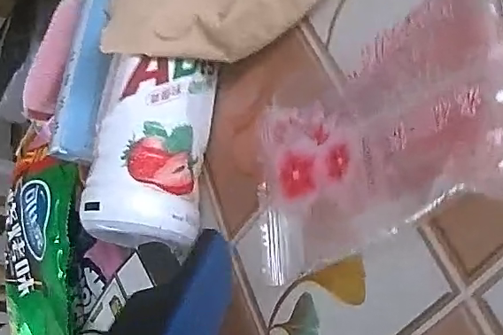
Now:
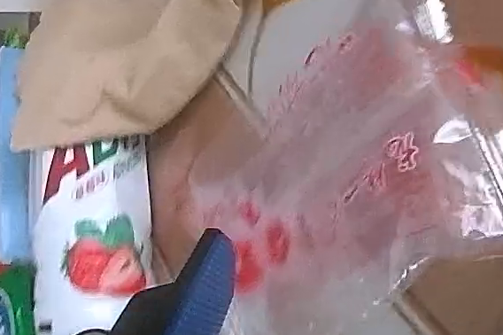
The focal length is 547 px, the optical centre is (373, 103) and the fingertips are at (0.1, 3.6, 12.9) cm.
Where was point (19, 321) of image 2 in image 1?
[55, 211]
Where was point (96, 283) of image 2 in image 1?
[151, 175]
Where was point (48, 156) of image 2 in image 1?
[133, 62]
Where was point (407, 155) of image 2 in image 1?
[470, 103]
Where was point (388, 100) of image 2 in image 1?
[458, 63]
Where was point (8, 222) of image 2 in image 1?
[70, 121]
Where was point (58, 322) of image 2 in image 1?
[108, 203]
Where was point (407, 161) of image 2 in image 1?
[469, 108]
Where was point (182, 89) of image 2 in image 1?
[268, 29]
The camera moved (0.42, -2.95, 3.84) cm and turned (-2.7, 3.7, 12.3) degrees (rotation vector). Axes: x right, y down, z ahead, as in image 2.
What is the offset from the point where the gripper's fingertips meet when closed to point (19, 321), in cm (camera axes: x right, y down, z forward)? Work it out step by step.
Match in image 1: (55, 211)
Lens distortion: too large to triangulate
Estimated depth ~ 25.4 cm
Right of the camera ~ -21.0 cm
Down from the camera ~ 12.8 cm
From the fingertips = (right, down, depth) - fingertips = (-21.0, 12.8, 25.4) - (0.1, 3.6, 12.9) = (-21.1, 9.2, 12.5) cm
Is that point where the fingertips would close? no
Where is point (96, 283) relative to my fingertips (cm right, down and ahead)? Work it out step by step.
Match in image 1: (151, 175)
Lens distortion: too large to triangulate
Estimated depth ~ 20.3 cm
Right of the camera ~ -11.9 cm
Down from the camera ~ 7.7 cm
From the fingertips = (right, down, depth) - fingertips = (-11.9, 7.7, 20.3) - (0.1, 3.6, 12.9) = (-12.0, 4.1, 7.4) cm
Is that point where the fingertips would close? no
